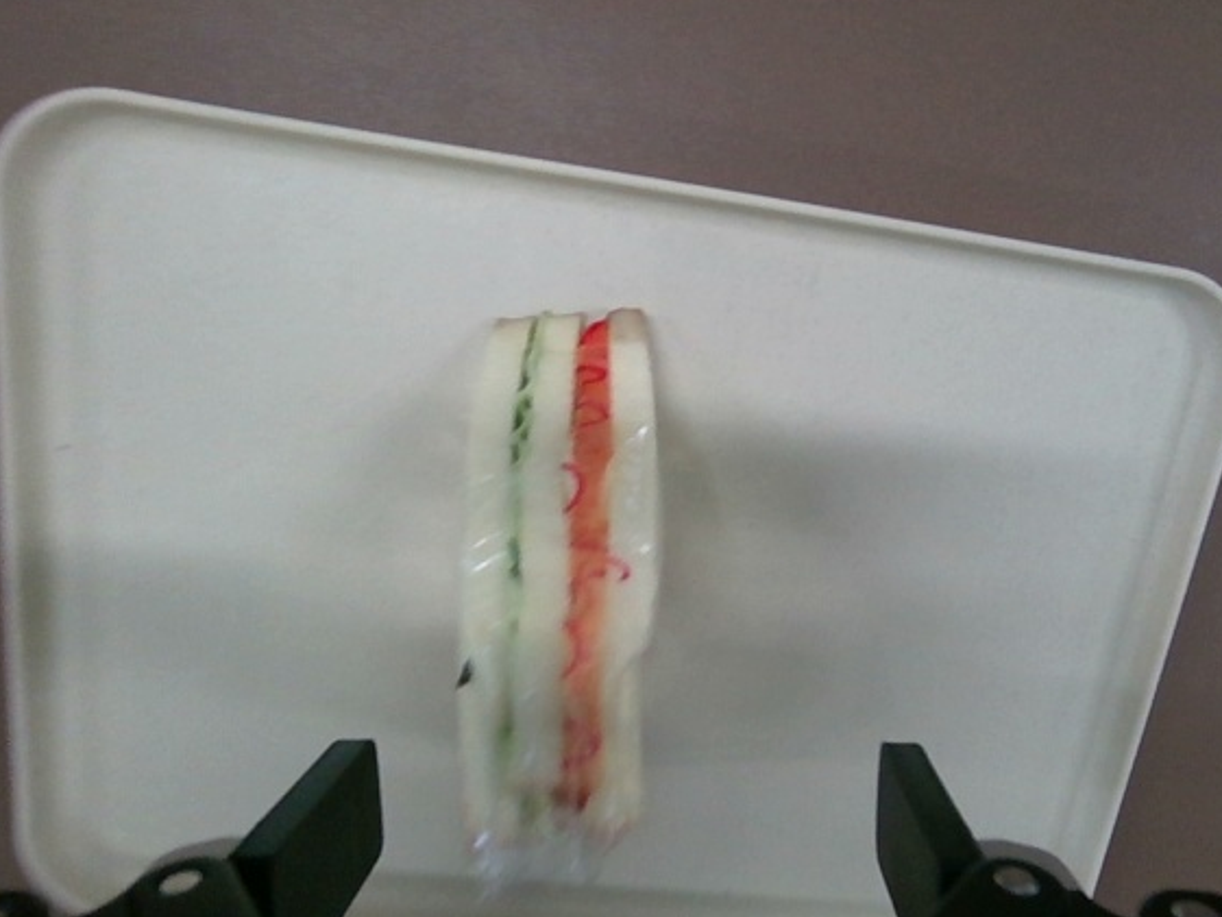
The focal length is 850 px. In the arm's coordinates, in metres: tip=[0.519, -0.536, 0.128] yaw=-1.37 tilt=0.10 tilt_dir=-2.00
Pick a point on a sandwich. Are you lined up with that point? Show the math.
Sandwich: pixel (560, 582)
Spot straight below the gripper: (633, 688)
Error right in the picture ≈ -0.017 m
Error up in the picture ≈ 0.024 m
Picture right, in the arm's axes = (cos(yaw), sin(yaw)) = (cos(-1.37), sin(-1.37)) = (0.199, -0.980)
Picture up, in the arm's axes = (-sin(yaw), cos(yaw)) = (0.980, 0.199)
Move = error right * picture right + error up * picture up = -0.017 * (0.199, -0.980) + 0.024 * (0.980, 0.199) = (0.020, 0.021) m
New position = tip + move = (0.519, -0.536) + (0.020, 0.021) = (0.539, -0.515) m
Length of the move = sqrt(0.020^2 + 0.021^2) = 0.029 m
Lined up (within 0.02 m)? 0.029 >= 0.02, so no
